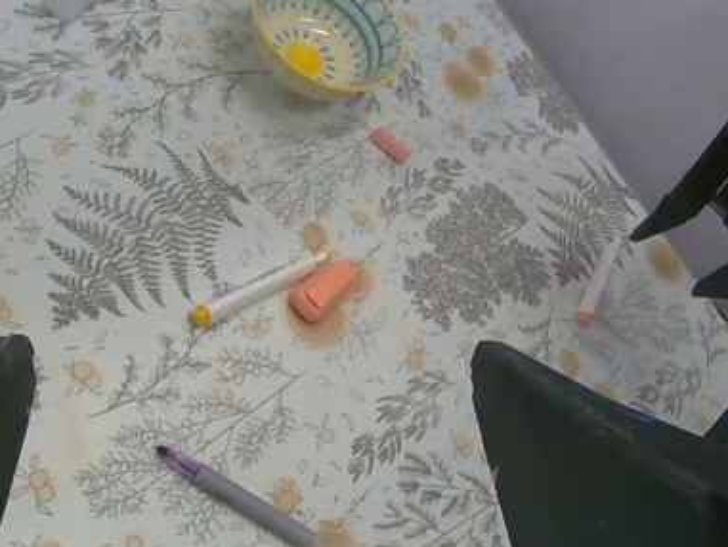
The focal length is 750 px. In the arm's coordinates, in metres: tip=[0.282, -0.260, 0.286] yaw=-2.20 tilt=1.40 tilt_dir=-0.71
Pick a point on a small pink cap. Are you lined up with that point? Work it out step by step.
Small pink cap: at (394, 146)
Spot straight below the gripper: (25, 545)
Gap right in the picture ≈ 0.223 m
Gap up in the picture ≈ 0.297 m
Picture right, in the arm's axes = (cos(yaw), sin(yaw)) = (cos(-2.20), sin(-2.20)) = (-0.589, -0.808)
Picture up, in the arm's axes = (-sin(yaw), cos(yaw)) = (0.808, -0.589)
Move = gap right × picture right + gap up × picture up = 0.223 × (-0.589, -0.808) + 0.297 × (0.808, -0.589) = (0.109, -0.355) m
New position = tip + move = (0.282, -0.260) + (0.109, -0.355) = (0.391, -0.615) m
Length of the move = √(0.109² + (-0.355)²) = 0.371 m
Lined up (within 0.02 m)? 0.371 ≥ 0.02, so no
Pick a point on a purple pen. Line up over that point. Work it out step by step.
Purple pen: at (207, 479)
Spot straight below the gripper: (25, 545)
Gap right in the picture ≈ 0.088 m
Gap up in the picture ≈ 0.039 m
Picture right, in the arm's axes = (cos(yaw), sin(yaw)) = (cos(-2.20), sin(-2.20)) = (-0.589, -0.808)
Picture up, in the arm's axes = (-sin(yaw), cos(yaw)) = (0.808, -0.589)
Move = gap right × picture right + gap up × picture up = 0.088 × (-0.589, -0.808) + 0.039 × (0.808, -0.589) = (-0.020, -0.094) m
New position = tip + move = (0.282, -0.260) + (-0.020, -0.094) = (0.262, -0.354) m
Length of the move = √((-0.020)² + (-0.094)²) = 0.096 m
Lined up to begin with (within 0.02 m)? 0.096 ≥ 0.02, so no
